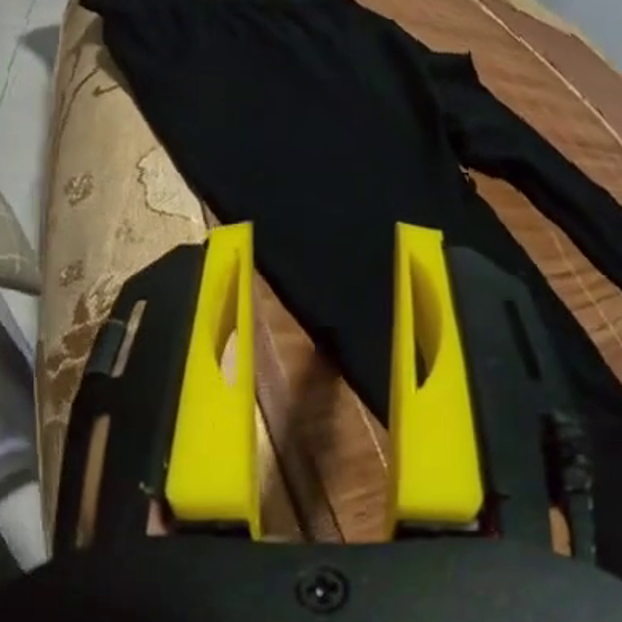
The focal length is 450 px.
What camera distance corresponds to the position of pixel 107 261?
27.6 centimetres

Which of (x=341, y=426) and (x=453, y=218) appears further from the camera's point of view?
(x=453, y=218)

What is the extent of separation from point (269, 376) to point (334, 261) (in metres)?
0.101

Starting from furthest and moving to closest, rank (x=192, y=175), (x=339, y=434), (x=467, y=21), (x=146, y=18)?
(x=467, y=21), (x=146, y=18), (x=192, y=175), (x=339, y=434)

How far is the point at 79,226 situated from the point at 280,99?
0.691 ft

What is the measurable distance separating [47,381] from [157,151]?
0.183m

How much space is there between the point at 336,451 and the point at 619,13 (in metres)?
3.221

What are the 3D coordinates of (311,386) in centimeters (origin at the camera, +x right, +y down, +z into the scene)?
(0.0, 4.3, 25.8)

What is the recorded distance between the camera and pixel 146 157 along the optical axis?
30.9 cm

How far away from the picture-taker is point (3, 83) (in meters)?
1.095

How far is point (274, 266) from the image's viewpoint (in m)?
0.287

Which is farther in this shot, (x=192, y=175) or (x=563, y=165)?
(x=563, y=165)

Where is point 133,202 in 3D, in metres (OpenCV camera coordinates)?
(-0.123, -0.072, 0.291)

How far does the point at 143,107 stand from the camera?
1.077 ft

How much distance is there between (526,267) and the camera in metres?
0.395

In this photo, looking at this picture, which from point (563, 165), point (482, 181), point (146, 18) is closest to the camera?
point (146, 18)

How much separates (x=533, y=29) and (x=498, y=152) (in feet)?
3.434

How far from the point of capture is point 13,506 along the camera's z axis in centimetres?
63.1

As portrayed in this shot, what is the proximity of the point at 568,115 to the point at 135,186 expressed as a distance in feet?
2.660

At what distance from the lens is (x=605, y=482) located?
29.9cm

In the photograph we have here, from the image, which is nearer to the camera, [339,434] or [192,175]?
[339,434]

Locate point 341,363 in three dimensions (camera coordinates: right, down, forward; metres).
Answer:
(0.018, 0.032, 0.273)

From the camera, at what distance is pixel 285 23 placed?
1.477ft
